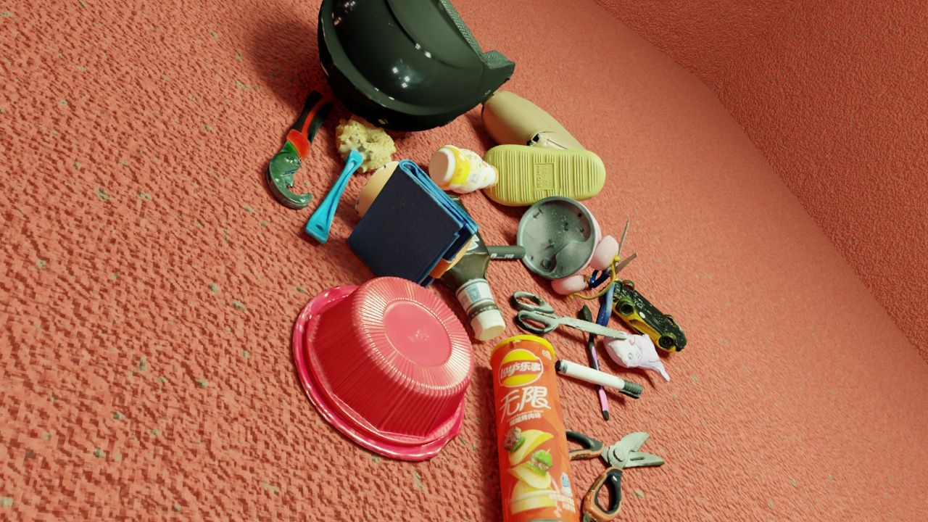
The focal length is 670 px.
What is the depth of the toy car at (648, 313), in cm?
102.8
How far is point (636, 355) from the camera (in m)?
0.915
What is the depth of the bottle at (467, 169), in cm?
95.5
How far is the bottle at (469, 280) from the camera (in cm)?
79.6
